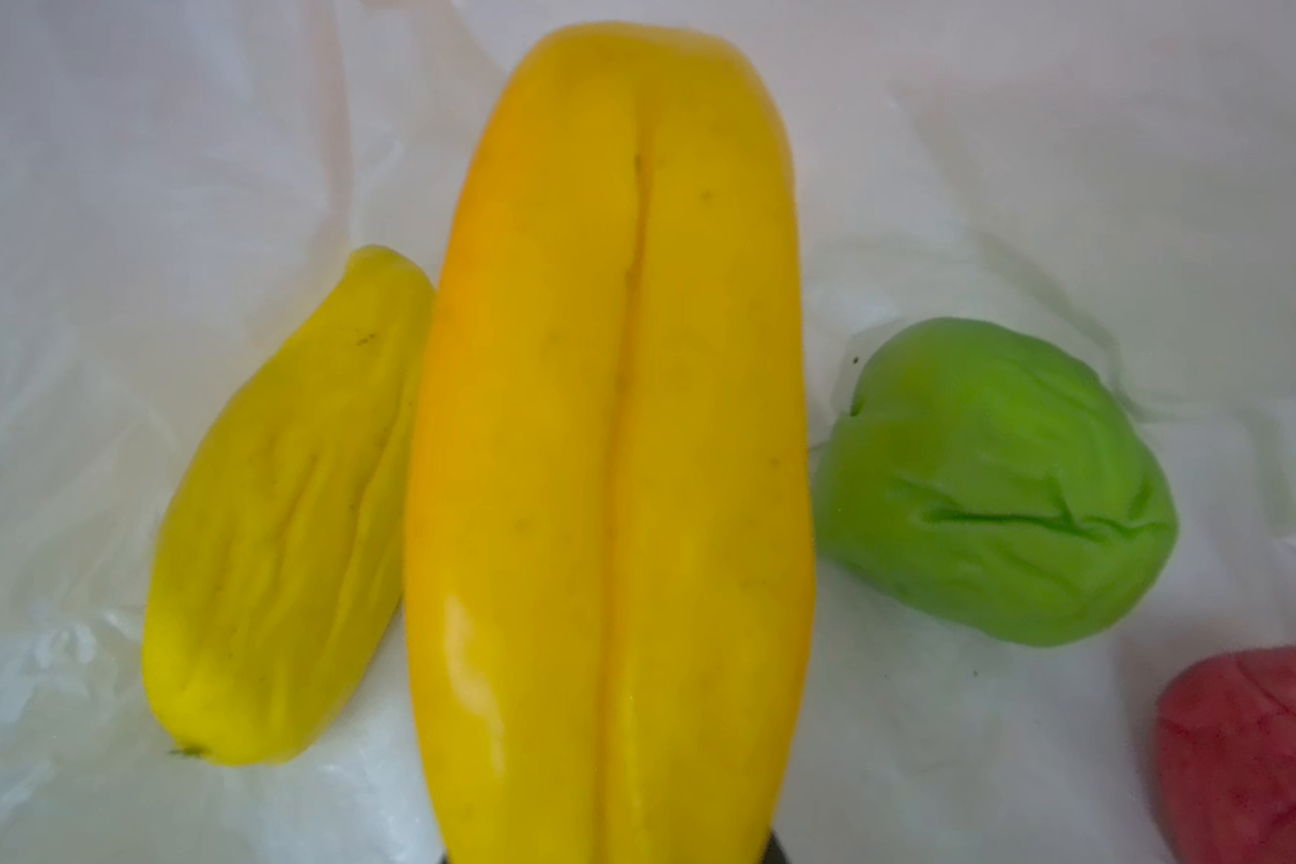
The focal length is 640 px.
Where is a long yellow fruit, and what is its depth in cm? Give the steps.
Pixel: (607, 452)
Opposite edges: (408, 487), (807, 487)
Apparent span = 807 - 408 = 399 px
Real span: about 4.3 cm
Depth = focal length * real span / apparent span = 640 * 4.3 / 399 = 6.9 cm
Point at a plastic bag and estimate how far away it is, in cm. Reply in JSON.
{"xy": [10, 203], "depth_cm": 25.5}
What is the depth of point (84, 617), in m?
0.17
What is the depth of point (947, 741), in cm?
16.2
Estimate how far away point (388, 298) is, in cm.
17.0
